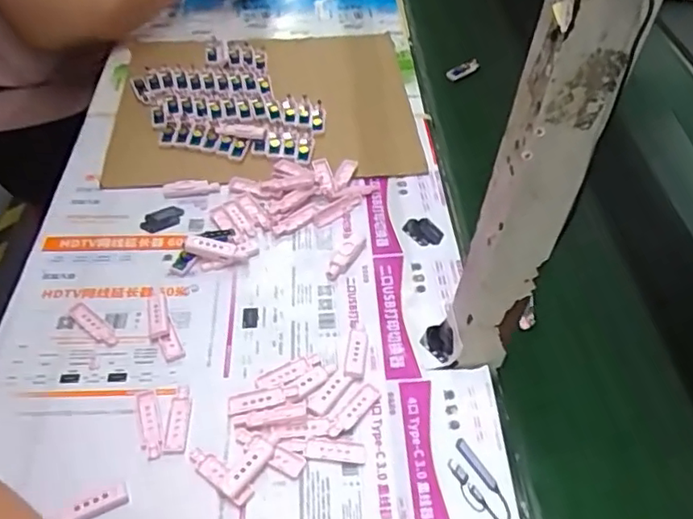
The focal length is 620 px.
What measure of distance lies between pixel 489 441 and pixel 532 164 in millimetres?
221

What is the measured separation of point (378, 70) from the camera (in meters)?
0.885

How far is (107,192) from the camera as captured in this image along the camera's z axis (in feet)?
2.100

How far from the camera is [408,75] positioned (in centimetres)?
81.1

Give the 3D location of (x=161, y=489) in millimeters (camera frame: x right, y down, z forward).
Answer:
(-128, 160, 433)

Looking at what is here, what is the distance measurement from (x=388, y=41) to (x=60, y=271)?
56.0 centimetres

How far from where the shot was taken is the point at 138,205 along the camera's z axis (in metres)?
0.632

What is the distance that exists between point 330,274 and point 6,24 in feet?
1.965

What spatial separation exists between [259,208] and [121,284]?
15.3cm

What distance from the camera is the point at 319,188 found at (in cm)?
63.4

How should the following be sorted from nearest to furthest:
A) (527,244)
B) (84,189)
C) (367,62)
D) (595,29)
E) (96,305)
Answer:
(595,29)
(527,244)
(96,305)
(84,189)
(367,62)

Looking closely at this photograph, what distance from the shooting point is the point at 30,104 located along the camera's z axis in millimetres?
959

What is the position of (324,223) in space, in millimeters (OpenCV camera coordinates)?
(-22, -35, 615)

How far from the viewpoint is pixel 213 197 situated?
0.639 meters

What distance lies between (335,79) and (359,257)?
16.16 inches

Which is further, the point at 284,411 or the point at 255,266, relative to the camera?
the point at 255,266

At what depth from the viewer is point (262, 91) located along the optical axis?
2.551 ft

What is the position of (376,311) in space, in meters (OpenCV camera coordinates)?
(0.026, 0.045, 0.545)

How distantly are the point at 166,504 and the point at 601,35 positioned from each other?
0.388 m

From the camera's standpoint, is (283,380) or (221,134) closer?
(283,380)

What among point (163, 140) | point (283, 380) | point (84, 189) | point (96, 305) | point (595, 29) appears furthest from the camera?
point (163, 140)

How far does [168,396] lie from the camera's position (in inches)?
18.99

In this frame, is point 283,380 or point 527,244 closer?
point 527,244
